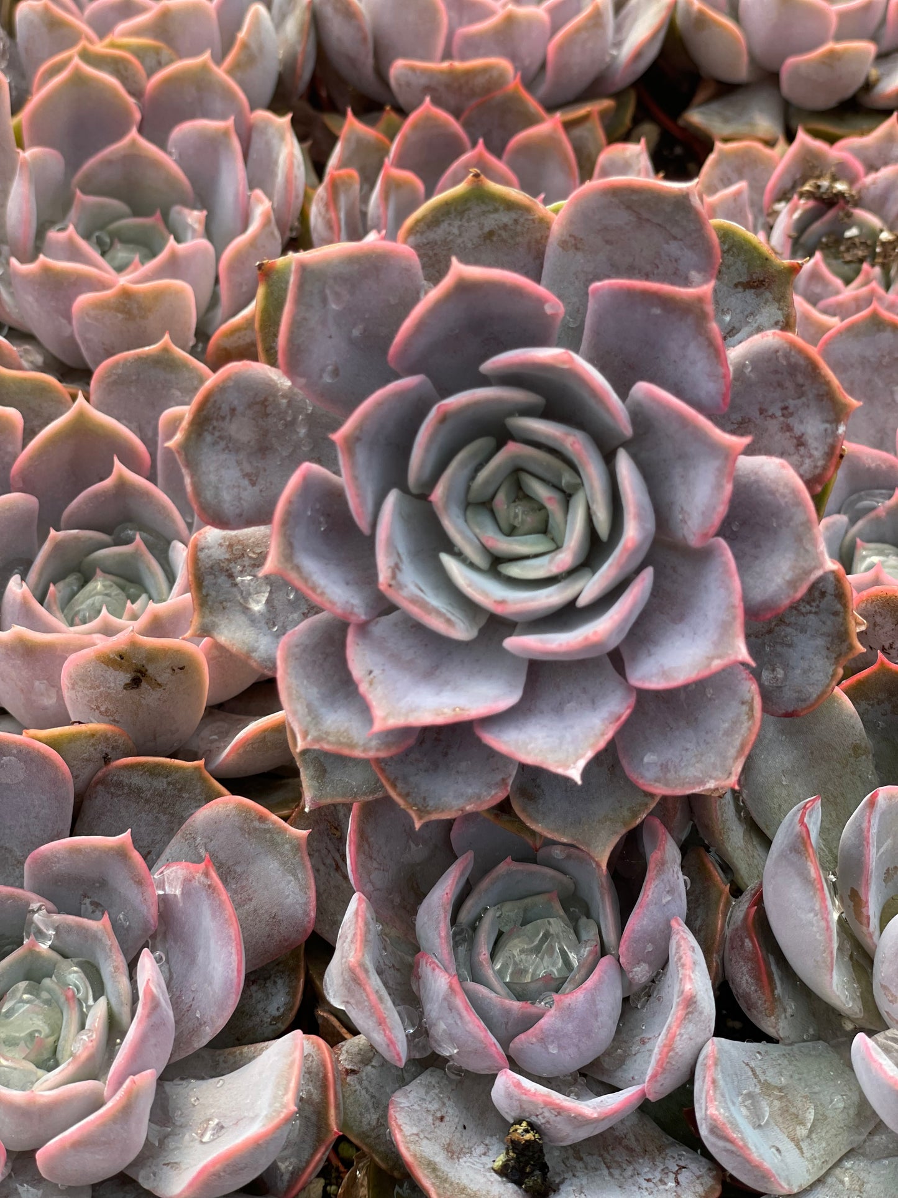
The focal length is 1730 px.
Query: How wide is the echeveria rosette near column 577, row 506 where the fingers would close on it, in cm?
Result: It's about 11.9 cm across.
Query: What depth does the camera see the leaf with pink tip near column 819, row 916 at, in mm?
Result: Somewhere near 329 mm.
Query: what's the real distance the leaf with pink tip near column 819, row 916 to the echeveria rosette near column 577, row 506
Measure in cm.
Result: Roughly 9.1 cm.
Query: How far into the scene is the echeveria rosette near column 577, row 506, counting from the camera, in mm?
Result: Close to 323 mm.
